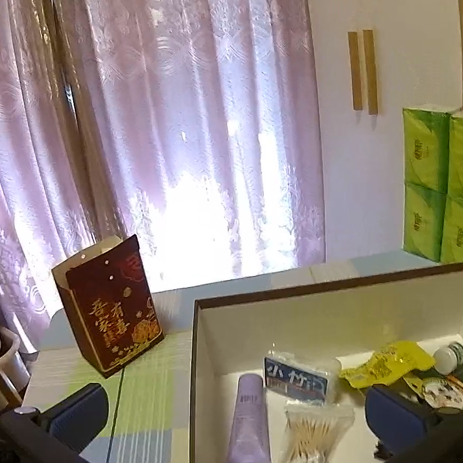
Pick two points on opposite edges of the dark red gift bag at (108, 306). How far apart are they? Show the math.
True size ≈ 10.9 cm
Edge pixels: (69, 321), (150, 291)
Size in the image = √((150 - 69)² + (321 - 291)²) = 86 px
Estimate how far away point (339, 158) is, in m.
1.21
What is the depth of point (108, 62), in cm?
110.2
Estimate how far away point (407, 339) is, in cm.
47.0
